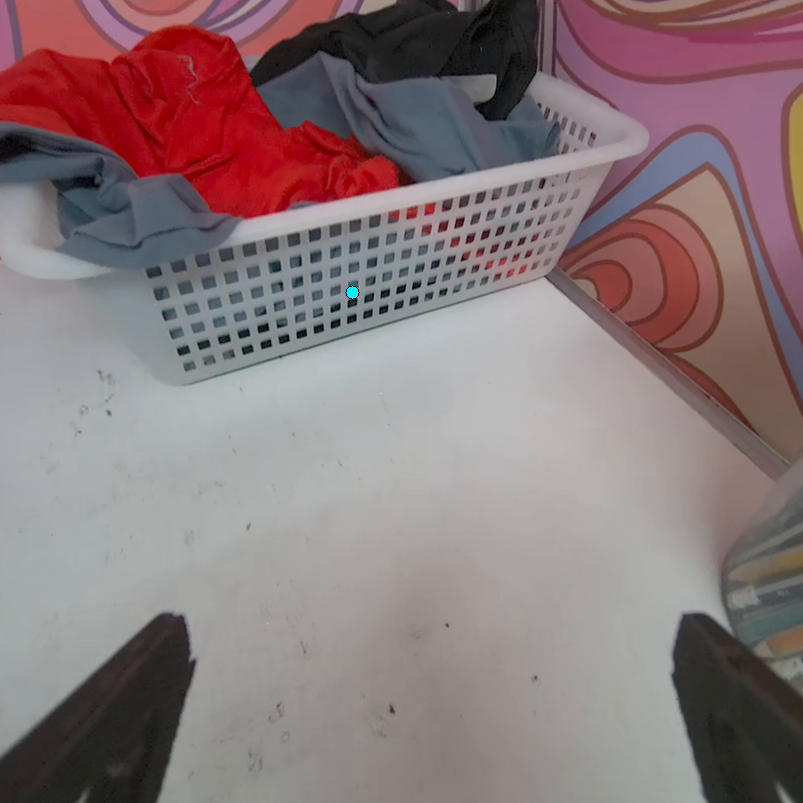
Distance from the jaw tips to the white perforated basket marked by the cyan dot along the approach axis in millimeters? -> 220 mm
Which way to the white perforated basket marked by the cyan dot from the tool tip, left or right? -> left
